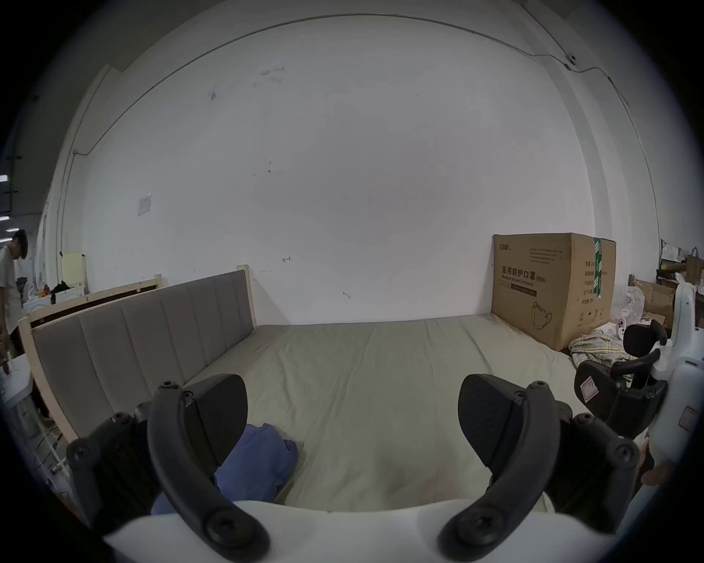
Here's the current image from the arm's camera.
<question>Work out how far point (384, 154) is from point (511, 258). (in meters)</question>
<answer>0.917</answer>
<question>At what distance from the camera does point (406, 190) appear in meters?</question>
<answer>1.061</answer>
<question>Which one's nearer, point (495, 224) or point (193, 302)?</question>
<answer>point (193, 302)</answer>
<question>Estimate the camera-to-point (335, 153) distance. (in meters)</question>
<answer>1.039</answer>
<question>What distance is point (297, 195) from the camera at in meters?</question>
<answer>1.089</answer>
